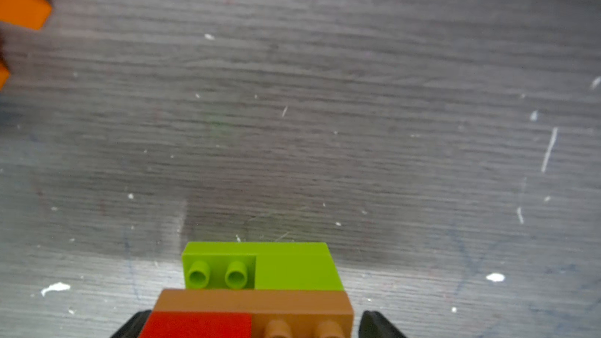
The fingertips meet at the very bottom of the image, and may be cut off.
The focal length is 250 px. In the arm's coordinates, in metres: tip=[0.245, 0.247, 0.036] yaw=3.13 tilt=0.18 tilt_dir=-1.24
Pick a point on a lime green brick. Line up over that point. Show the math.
Lime green brick: at (256, 265)
Spot straight below the gripper: (270, 281)
Offset right in the image ≈ -0.004 m
Offset up in the image ≈ 0.022 m
Image right, in the arm's axes = (cos(yaw), sin(yaw)) = (cos(3.13), sin(3.13)) = (-1.000, 0.012)
Image up, in the arm's axes = (-sin(yaw), cos(yaw)) = (-0.012, -1.000)
Move = offset right × image right + offset up × image up = -0.004 × (-1.000, 0.012) + 0.022 × (-0.012, -1.000) = (0.004, -0.022) m
Goal = tip + move = (0.245, 0.247) + (0.004, -0.022) = (0.249, 0.225) m
Length of the move = √(0.004² + (-0.022)²) = 0.022 m
Already lined up (within 0.02 m)? 0.022 ≥ 0.02, so no
